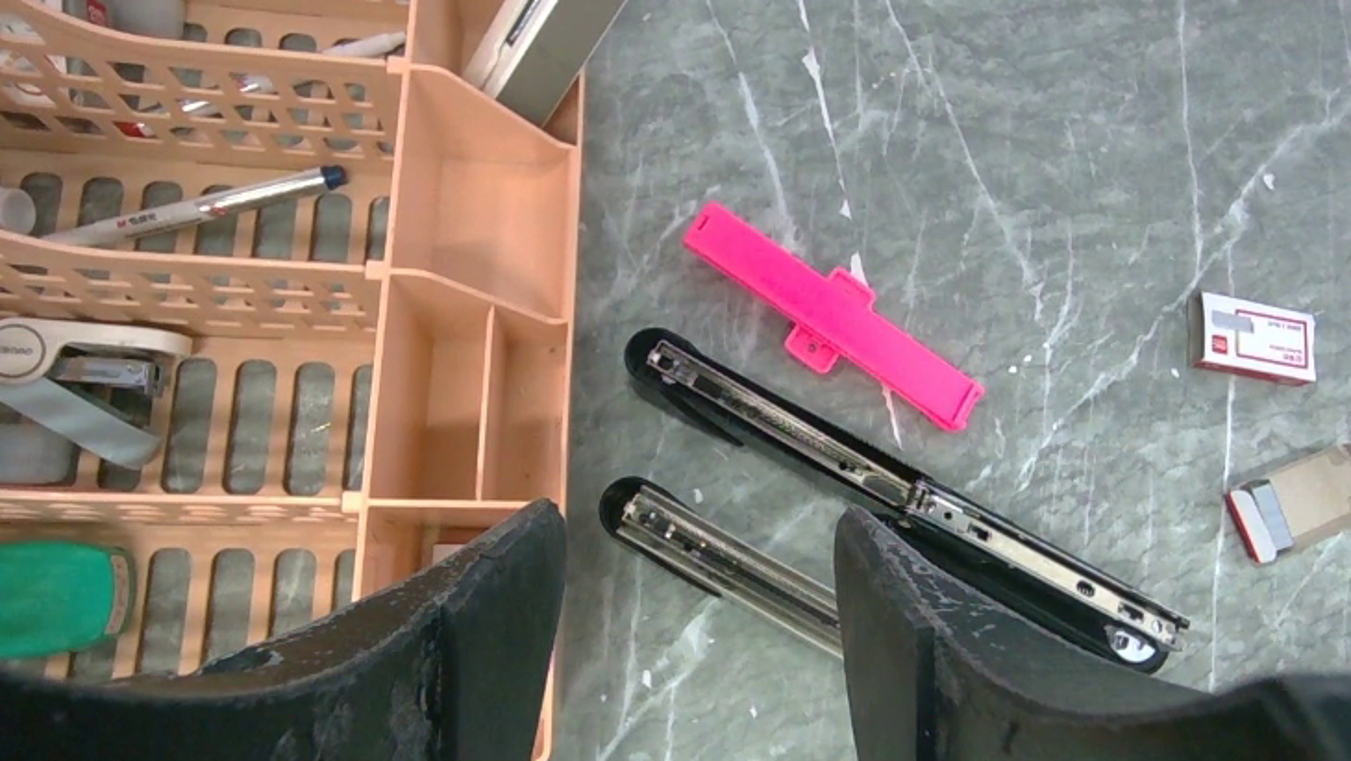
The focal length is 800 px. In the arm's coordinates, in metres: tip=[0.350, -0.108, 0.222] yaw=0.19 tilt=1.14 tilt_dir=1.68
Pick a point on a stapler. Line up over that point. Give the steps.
Stapler: at (43, 358)
Where the gripper would land: (631, 579)
Offset right in the image ~ -0.228 m
Offset up in the image ~ 0.076 m
Image right, in the arm's axes = (cos(yaw), sin(yaw)) = (cos(0.19), sin(0.19)) = (0.982, 0.189)
Image up, in the arm's axes = (-sin(yaw), cos(yaw)) = (-0.189, 0.982)
Move = offset right * image right + offset up * image up = -0.228 * (0.982, 0.189) + 0.076 * (-0.189, 0.982) = (-0.238, 0.032) m
Target = tip + move = (0.350, -0.108) + (-0.238, 0.032) = (0.112, -0.076) m
Length of the move = sqrt((-0.238)**2 + 0.032**2) = 0.240 m
Lined up to begin with (within 0.02 m)? 0.240 >= 0.02, so no
